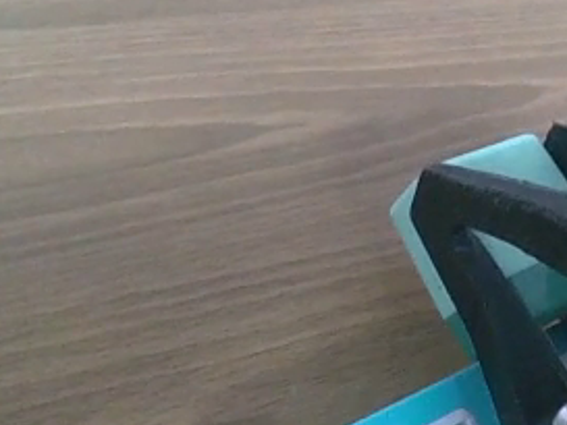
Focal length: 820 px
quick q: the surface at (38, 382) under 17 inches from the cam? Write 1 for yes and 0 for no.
1
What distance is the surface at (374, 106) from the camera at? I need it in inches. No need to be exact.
approximately 10 inches
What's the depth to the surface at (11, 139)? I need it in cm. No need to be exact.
approximately 21 centimetres
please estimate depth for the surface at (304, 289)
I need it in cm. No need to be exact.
approximately 21 centimetres
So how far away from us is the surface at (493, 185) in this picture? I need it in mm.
approximately 164 millimetres
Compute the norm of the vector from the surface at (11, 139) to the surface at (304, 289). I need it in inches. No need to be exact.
approximately 3 inches
